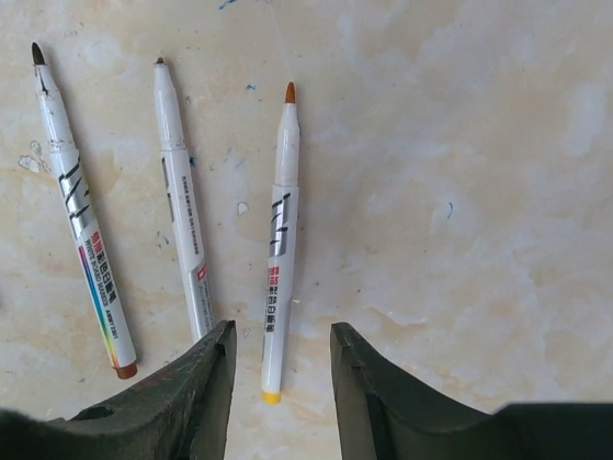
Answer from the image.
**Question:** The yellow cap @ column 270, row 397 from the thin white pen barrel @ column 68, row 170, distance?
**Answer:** 12.5cm

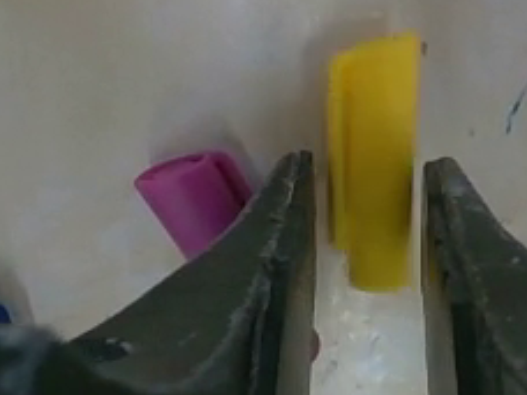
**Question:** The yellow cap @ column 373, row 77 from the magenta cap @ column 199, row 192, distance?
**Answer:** 3.2cm

